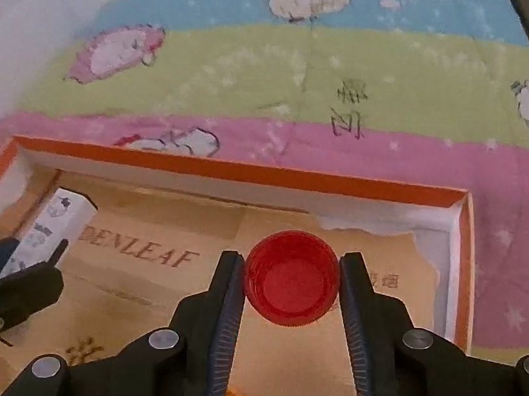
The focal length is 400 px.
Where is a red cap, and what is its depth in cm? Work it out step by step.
Location: (289, 270)
Endpoints: (291, 230), (291, 326)
Span in the image = 326 - 230 = 96 px
Physical span ≈ 3.0 cm
Depth = focal length * physical span / span in the image = 400 * 3.0 / 96 = 12.5 cm
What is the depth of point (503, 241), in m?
0.183
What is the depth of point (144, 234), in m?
0.208
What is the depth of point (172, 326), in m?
0.085
